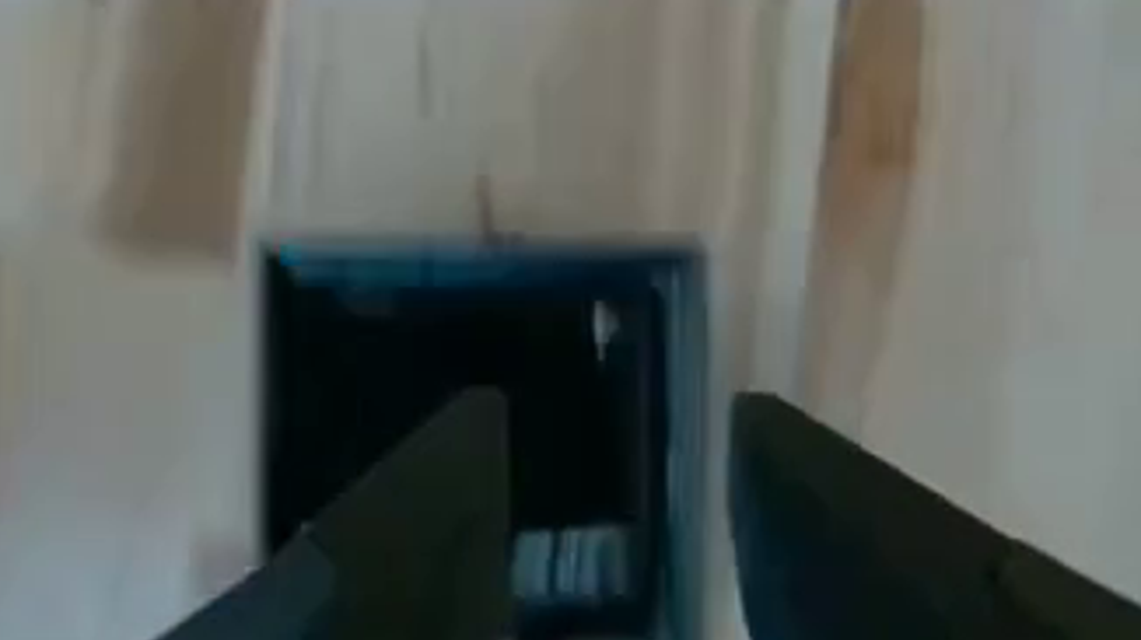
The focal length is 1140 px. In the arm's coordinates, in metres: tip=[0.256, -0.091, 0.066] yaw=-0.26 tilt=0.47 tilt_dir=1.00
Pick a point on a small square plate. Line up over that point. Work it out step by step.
Small square plate: at (400, 372)
Spot straight below the gripper: (547, 430)
Offset right in the image ≈ -0.021 m
Offset up in the image ≈ 0.009 m
Image right, in the arm's axes = (cos(yaw), sin(yaw)) = (cos(-0.26), sin(-0.26)) = (0.966, -0.257)
Image up, in the arm's axes = (-sin(yaw), cos(yaw)) = (0.257, 0.966)
Move = offset right × image right + offset up × image up = -0.021 × (0.966, -0.257) + 0.009 × (0.257, 0.966) = (-0.018, 0.014) m
Target = tip + move = (0.256, -0.091) + (-0.018, 0.014) = (0.238, -0.077) m
Length of the move = √((-0.018)² + 0.014²) = 0.023 m
Lined up before the move (within 0.02 m)? 0.023 ≥ 0.02, so no
